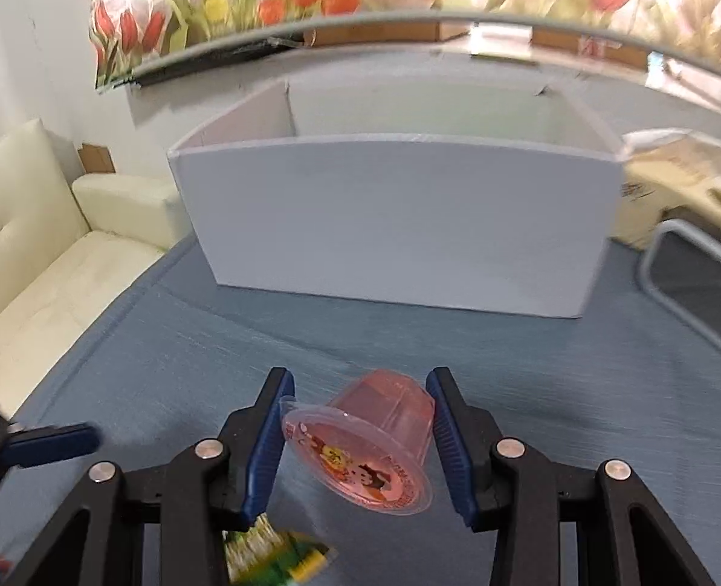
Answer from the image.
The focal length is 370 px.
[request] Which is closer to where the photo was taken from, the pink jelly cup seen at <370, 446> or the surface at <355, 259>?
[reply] The pink jelly cup seen at <370, 446>.
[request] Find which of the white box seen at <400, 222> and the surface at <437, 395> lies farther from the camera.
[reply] The white box seen at <400, 222>.
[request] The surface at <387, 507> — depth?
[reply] 10.6 centimeters.
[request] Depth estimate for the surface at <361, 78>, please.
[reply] 33.2 centimeters.
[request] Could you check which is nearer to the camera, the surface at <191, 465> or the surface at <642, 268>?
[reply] The surface at <191, 465>.
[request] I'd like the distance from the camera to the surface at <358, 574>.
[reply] 13.5 centimeters.
